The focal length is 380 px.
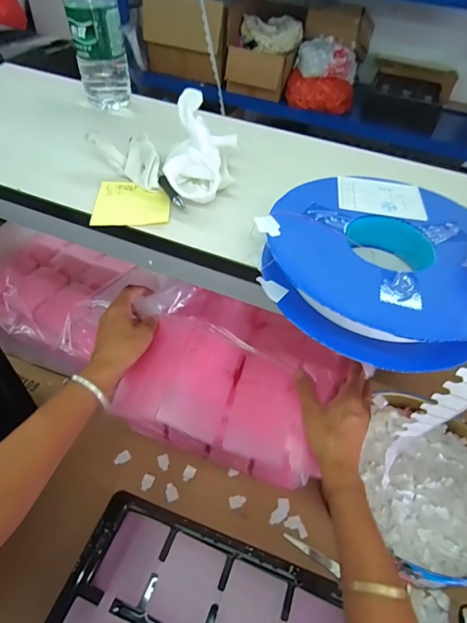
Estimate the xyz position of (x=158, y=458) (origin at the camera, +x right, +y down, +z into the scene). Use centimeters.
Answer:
(-13.5, 26.3, 67.4)

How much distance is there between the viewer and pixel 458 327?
0.838 feet

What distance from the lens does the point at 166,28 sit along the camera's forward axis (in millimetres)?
1798

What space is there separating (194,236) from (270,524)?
0.500 m

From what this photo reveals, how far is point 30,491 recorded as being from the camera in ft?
1.168

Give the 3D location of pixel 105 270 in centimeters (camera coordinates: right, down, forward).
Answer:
(-25.6, -8.2, 75.1)

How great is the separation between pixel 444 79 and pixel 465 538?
2.089 m

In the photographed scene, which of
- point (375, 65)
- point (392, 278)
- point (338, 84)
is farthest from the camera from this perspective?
point (375, 65)

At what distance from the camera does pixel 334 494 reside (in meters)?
0.375

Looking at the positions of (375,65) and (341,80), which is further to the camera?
(375,65)

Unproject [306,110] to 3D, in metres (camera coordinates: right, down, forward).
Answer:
(0.362, -0.990, 1.849)

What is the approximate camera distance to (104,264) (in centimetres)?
75.9

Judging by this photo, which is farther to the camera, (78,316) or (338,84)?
(338,84)

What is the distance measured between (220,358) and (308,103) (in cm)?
171.9

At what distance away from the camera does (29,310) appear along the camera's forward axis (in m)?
0.660

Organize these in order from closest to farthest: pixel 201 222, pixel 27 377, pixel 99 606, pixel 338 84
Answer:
pixel 201 222
pixel 99 606
pixel 27 377
pixel 338 84

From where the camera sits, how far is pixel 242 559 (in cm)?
48.2

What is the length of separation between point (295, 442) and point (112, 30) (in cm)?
56.5

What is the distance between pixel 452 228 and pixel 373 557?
304mm

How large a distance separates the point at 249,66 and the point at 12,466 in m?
1.948

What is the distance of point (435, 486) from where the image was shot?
0.628 metres

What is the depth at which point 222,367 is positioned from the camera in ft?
1.608

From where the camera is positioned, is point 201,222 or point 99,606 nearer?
point 201,222
